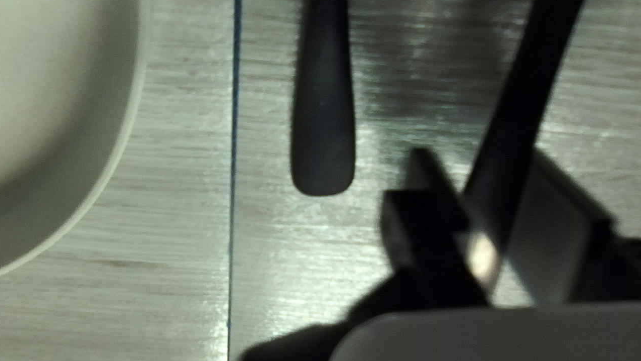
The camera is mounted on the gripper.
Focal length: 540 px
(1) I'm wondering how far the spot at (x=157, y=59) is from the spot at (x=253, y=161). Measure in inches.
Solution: roughly 1.7 inches
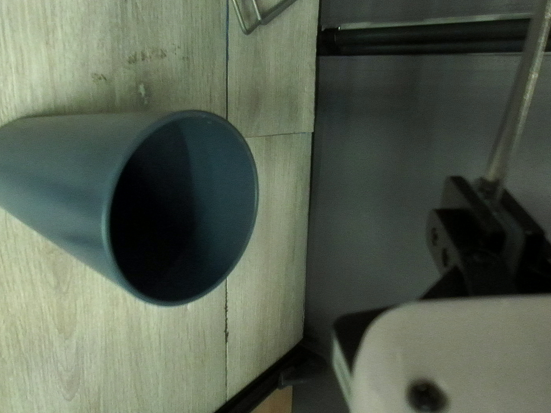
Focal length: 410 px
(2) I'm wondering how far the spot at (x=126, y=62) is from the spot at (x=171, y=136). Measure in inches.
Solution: roughly 4.7 inches
